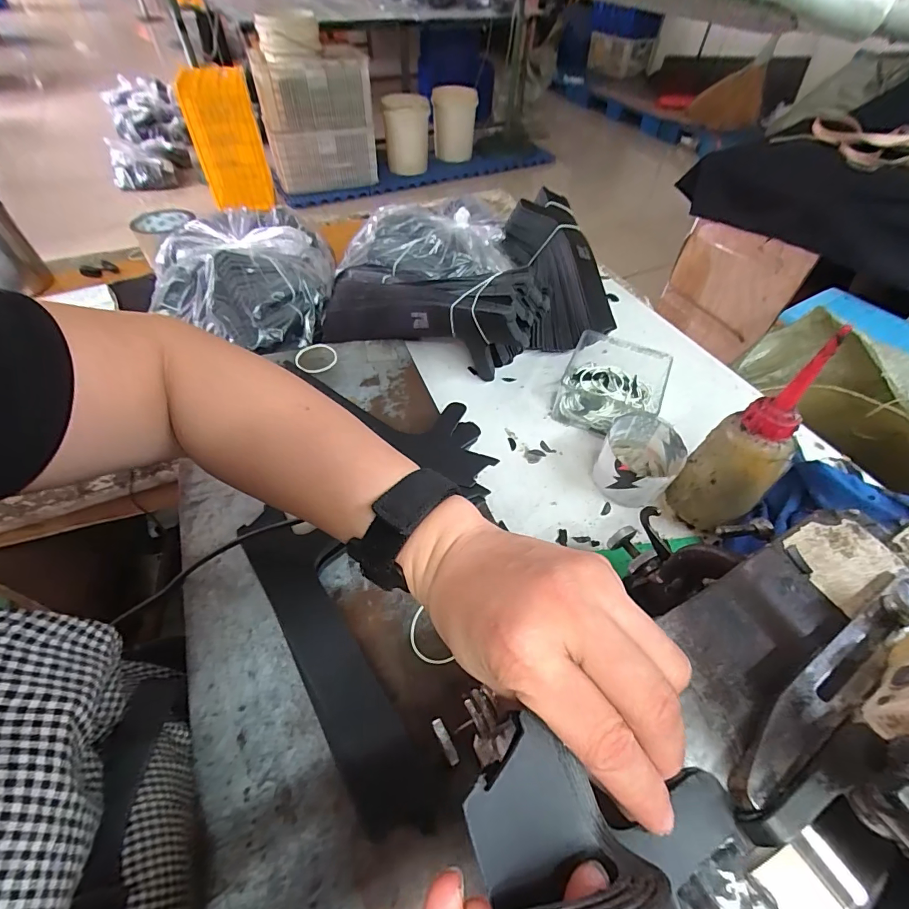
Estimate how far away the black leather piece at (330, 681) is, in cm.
29.8
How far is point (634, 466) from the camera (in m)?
0.37
